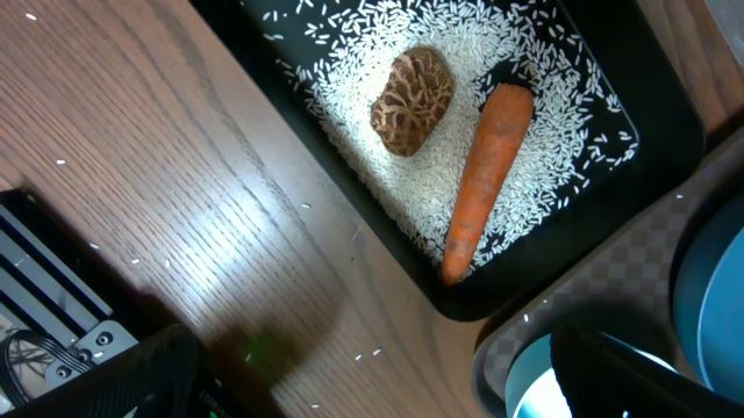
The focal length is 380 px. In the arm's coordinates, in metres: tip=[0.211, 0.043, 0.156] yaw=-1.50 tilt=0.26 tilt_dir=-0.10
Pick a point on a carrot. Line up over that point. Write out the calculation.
Carrot: at (507, 110)
Spot straight below the gripper: (363, 215)
Gap right in the image ≈ 0.083 m
Gap up in the image ≈ 0.064 m
Image right, in the arm's axes = (cos(yaw), sin(yaw)) = (cos(-1.50), sin(-1.50)) = (0.071, -0.997)
Image up, in the arm's axes = (-sin(yaw), cos(yaw)) = (0.997, 0.071)
Move = gap right × image right + gap up × image up = 0.083 × (0.071, -0.997) + 0.064 × (0.997, 0.071) = (0.070, -0.078) m
Goal = tip + move = (0.211, 0.043) + (0.070, -0.078) = (0.281, -0.035) m
Distance to move = √(0.070² + (-0.078)²) = 0.105 m
Lined up already (within 0.02 m)? 0.105 ≥ 0.02, so no
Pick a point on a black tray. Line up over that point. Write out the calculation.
Black tray: at (523, 271)
Spot straight below the gripper: (363, 215)
Gap right in the image ≈ 0.106 m
Gap up in the image ≈ -0.038 m
Image right, in the arm's axes = (cos(yaw), sin(yaw)) = (cos(-1.50), sin(-1.50)) = (0.071, -0.997)
Image up, in the arm's axes = (-sin(yaw), cos(yaw)) = (0.997, 0.071)
Move = gap right × image right + gap up × image up = 0.106 × (0.071, -0.997) + (-0.038) × (0.997, 0.071) = (-0.030, -0.108) m
Goal = tip + move = (0.211, 0.043) + (-0.030, -0.108) = (0.181, -0.065) m
Distance to move = √((-0.030)² + (-0.108)²) = 0.112 m
Lined up already (within 0.02 m)? 0.112 ≥ 0.02, so no
